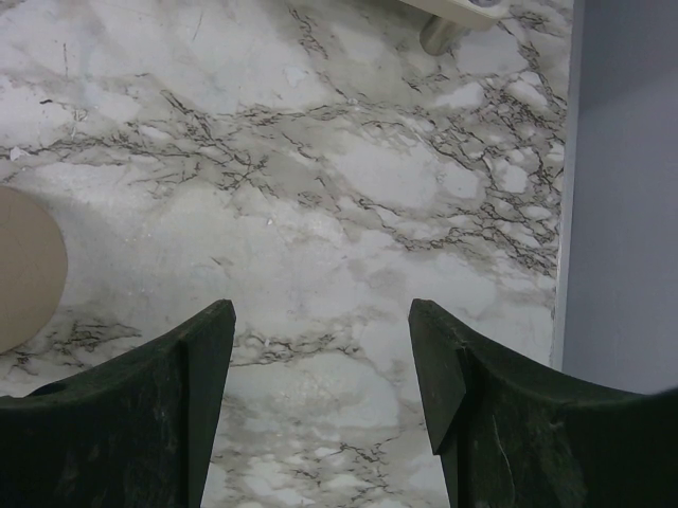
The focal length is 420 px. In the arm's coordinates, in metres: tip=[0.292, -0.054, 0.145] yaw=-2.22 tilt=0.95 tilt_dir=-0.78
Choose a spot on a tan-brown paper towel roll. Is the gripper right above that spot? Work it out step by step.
Tan-brown paper towel roll: at (34, 264)
Spot straight below the gripper: (291, 295)
Gap right in the picture: about -0.155 m
Gap up in the picture: about 0.021 m
Picture right, in the arm's axes = (cos(yaw), sin(yaw)) = (cos(-2.22), sin(-2.22)) = (-0.605, -0.797)
Picture up, in the arm's axes = (-sin(yaw), cos(yaw)) = (0.797, -0.605)
Move = gap right * picture right + gap up * picture up = -0.155 * (-0.605, -0.797) + 0.021 * (0.797, -0.605) = (0.111, 0.111) m
Goal = tip + move = (0.292, -0.054) + (0.111, 0.111) = (0.403, 0.057) m
Distance to move = sqrt(0.111^2 + 0.111^2) = 0.157 m
Lined up (within 0.02 m)? 0.157 >= 0.02, so no
